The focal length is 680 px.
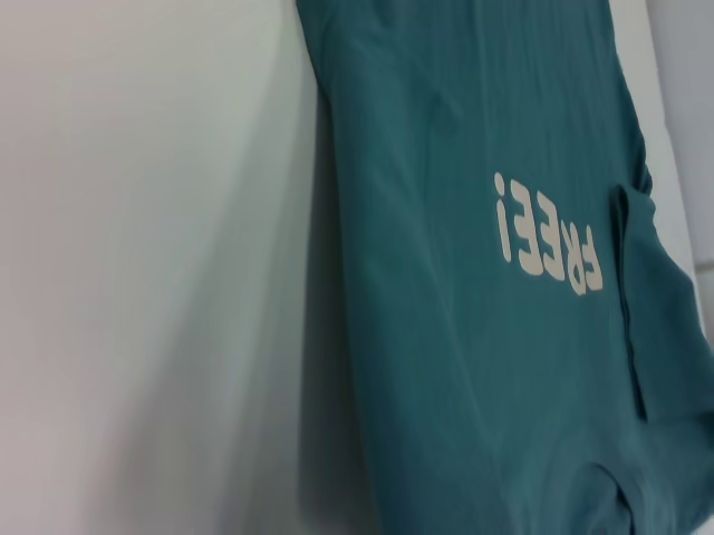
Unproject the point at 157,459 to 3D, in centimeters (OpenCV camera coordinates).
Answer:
(-4.5, 4.4, 16.1)

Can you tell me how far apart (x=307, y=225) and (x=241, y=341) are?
51mm

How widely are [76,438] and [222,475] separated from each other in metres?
0.043

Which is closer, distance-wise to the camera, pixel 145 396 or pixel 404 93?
pixel 145 396

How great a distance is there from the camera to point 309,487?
20.2 centimetres

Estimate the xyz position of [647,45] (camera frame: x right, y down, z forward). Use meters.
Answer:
(0.370, -0.283, 0.854)

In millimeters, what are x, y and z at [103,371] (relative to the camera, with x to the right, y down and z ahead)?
(-55, 22, 153)

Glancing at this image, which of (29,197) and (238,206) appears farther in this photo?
(238,206)

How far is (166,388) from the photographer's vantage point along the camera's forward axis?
0.546 ft

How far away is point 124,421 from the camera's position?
155 millimetres

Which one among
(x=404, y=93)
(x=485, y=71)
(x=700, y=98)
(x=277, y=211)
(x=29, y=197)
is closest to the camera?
(x=29, y=197)

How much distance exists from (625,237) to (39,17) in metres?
0.483

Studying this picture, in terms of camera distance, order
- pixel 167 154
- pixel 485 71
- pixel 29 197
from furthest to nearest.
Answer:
1. pixel 485 71
2. pixel 167 154
3. pixel 29 197

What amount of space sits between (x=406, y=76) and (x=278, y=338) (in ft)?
0.476

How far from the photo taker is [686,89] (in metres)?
0.872

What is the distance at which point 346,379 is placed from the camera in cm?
22.7

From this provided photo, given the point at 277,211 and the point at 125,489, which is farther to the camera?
the point at 277,211

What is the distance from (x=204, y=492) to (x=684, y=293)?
1.634 ft

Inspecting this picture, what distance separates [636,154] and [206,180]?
541mm

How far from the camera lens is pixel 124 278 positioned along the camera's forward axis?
16.2cm

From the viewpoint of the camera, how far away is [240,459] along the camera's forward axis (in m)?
0.182

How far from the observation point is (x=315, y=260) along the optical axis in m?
0.224

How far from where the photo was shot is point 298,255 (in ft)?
0.712
